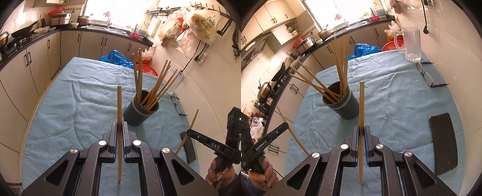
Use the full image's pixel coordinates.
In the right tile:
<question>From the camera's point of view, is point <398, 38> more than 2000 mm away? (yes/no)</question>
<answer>no</answer>
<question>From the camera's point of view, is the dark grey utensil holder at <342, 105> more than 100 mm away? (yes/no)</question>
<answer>yes</answer>
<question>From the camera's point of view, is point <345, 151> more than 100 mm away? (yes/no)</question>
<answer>no</answer>
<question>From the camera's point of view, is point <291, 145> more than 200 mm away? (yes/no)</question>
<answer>yes</answer>
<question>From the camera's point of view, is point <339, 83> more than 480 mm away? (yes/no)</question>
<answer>no</answer>
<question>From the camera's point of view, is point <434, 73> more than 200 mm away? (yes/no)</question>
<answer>yes</answer>
